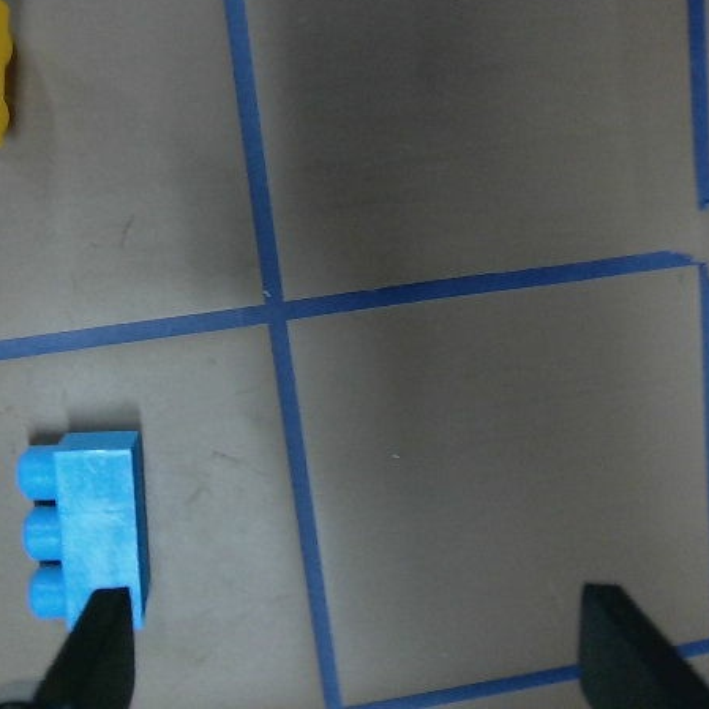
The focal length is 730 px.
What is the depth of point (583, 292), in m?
0.401
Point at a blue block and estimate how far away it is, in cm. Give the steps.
Location: (89, 536)
Edges: (24, 535), (145, 528)
Apparent span = sqrt((145 - 24)**2 + (535 - 528)**2) = 121 px
True span ~ 6.0 cm
Distance = focal length * true span / apparent span = 730 * 6.0 / 121 = 36.2 cm
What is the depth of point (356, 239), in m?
0.384
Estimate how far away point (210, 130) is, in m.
0.367
